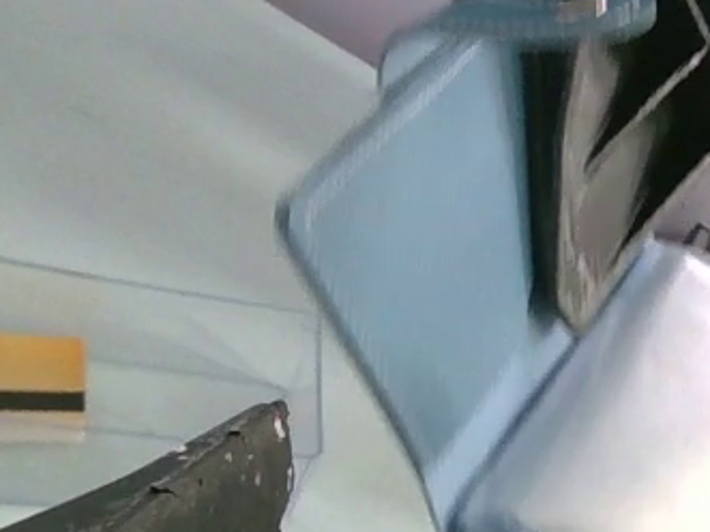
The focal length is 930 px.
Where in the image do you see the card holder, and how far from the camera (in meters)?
[676,447], 0.190 meters

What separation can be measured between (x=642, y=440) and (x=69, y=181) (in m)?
0.49

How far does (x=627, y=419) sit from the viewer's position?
19.4cm

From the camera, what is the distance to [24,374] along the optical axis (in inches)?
19.05

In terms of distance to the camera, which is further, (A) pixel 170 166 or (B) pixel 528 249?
(A) pixel 170 166

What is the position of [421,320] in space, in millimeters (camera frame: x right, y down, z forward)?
(13, 10, 172)

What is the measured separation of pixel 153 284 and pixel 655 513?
1.417 ft

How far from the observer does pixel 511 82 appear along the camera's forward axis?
19.2 centimetres

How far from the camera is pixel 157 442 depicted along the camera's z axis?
497mm

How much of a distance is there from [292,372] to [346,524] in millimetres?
102

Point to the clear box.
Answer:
(202, 355)

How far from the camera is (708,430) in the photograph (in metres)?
0.19

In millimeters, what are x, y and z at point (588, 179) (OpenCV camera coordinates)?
(52, -20, 202)

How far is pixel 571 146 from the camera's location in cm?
19.7

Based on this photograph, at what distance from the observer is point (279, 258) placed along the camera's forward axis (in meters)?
0.62

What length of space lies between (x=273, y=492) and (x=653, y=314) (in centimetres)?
10.5

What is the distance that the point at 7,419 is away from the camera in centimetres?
47.0

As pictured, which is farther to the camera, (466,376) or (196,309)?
(196,309)

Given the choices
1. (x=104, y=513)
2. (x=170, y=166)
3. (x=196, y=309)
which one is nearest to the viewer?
(x=104, y=513)
